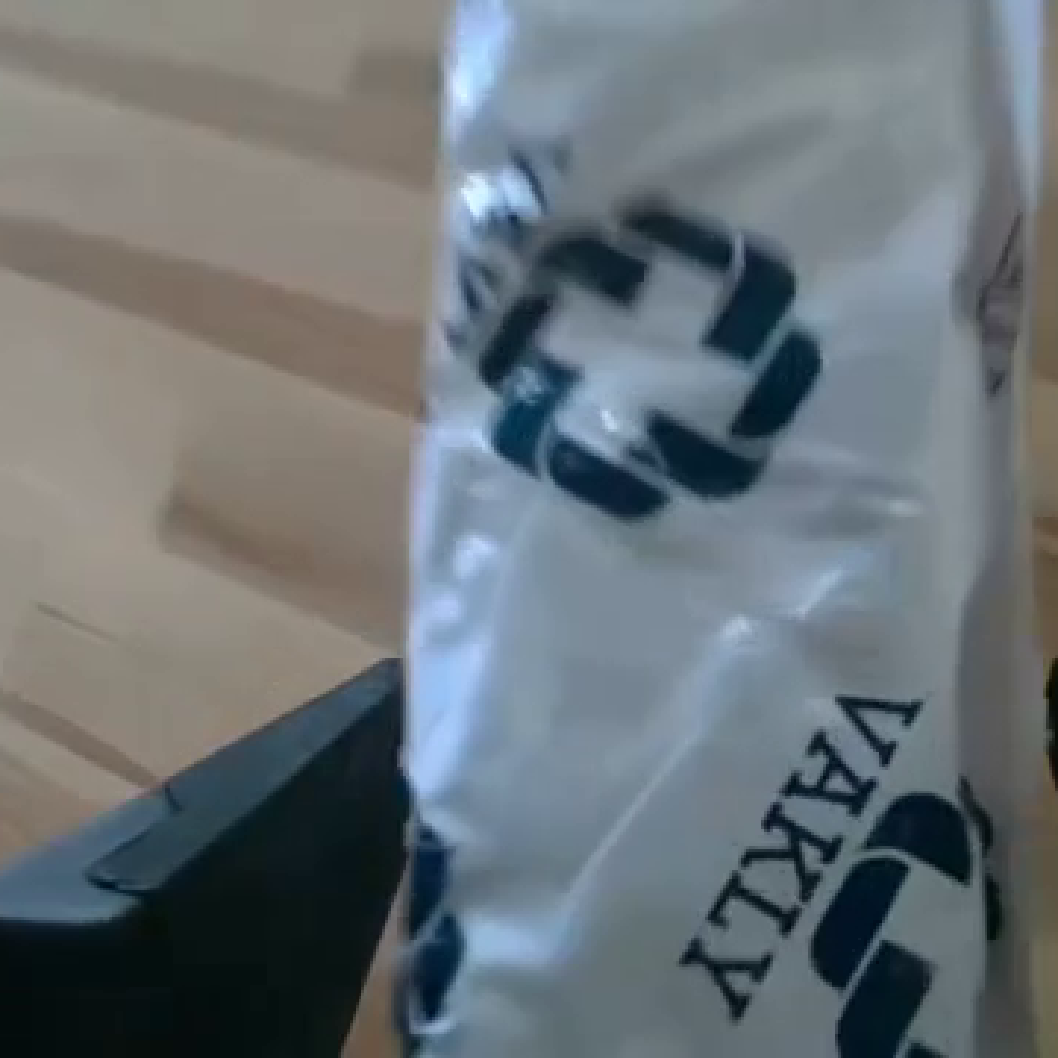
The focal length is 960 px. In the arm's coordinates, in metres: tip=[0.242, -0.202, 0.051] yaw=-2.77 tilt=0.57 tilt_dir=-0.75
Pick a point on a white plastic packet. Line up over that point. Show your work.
White plastic packet: at (718, 530)
Spot straight below the gripper: (753, 695)
Offset right in the picture ≈ 0.006 m, after correcting for the viewing angle (in raw pixels, the point is left of the landing spot)
Offset up in the picture ≈ 0.012 m
Picture right, in the arm's axes = (cos(yaw), sin(yaw)) = (cos(-2.77), sin(-2.77)) = (-0.932, -0.363)
Picture up, in the arm's axes = (-sin(yaw), cos(yaw)) = (0.363, -0.932)
Move = offset right × picture right + offset up × picture up = 0.006 × (-0.932, -0.363) + 0.012 × (0.363, -0.932) = (-0.001, -0.013) m
Target = tip + move = (0.242, -0.202) + (-0.001, -0.013) = (0.241, -0.215) m
Length of the move = √((-0.001)² + (-0.013)²) = 0.013 m
Already lined up (within 0.02 m)? 0.013 < 0.02, so yes
